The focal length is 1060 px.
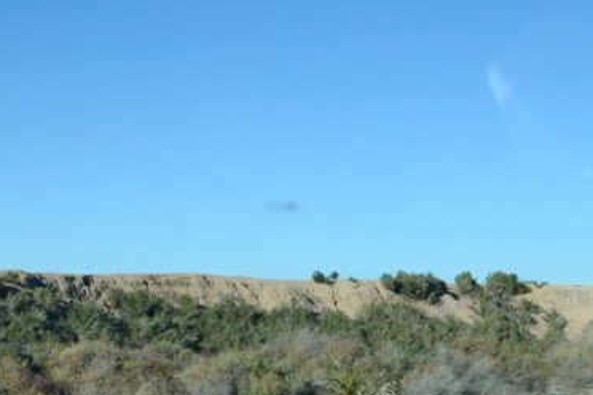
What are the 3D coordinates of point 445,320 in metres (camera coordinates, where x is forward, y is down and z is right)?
(52.33, 6.15, 7.38)

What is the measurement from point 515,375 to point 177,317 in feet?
48.3

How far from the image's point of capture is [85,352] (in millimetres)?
25186

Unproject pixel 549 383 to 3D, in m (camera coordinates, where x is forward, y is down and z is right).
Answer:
(36.19, 6.40, 8.68)

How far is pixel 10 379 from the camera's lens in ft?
62.1

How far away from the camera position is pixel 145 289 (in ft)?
170

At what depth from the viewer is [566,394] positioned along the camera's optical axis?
3403cm

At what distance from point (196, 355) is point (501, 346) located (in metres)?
13.4

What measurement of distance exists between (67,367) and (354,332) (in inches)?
779

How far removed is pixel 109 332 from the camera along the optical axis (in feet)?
122

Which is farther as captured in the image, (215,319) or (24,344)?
(215,319)

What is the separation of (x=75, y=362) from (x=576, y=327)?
44.1 metres

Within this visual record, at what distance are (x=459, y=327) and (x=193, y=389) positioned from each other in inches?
1040

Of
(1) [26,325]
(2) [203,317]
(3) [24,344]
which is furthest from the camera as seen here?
(2) [203,317]

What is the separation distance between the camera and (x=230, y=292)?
5605 centimetres

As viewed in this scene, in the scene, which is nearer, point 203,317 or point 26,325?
point 26,325

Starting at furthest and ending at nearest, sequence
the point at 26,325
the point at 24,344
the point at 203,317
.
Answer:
the point at 203,317, the point at 26,325, the point at 24,344

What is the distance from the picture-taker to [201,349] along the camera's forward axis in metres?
37.9

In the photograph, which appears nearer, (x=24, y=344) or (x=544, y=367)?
(x=24, y=344)

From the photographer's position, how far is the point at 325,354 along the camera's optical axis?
30660 mm

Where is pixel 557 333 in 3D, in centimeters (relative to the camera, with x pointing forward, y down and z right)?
(5302, 686, 1306)

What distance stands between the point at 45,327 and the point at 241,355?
445 inches

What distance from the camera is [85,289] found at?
48.4 m
